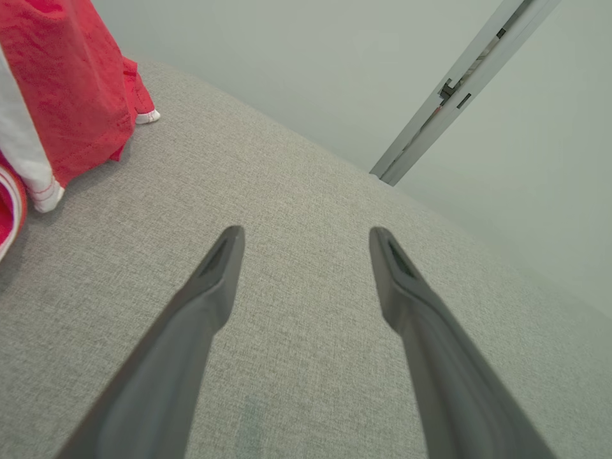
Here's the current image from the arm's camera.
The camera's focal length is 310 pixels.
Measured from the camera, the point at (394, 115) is 66 centimetres away.
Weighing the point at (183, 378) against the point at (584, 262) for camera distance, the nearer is the point at (183, 378).
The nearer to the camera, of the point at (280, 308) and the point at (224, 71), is the point at (280, 308).
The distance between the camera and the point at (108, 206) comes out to 20 centimetres.
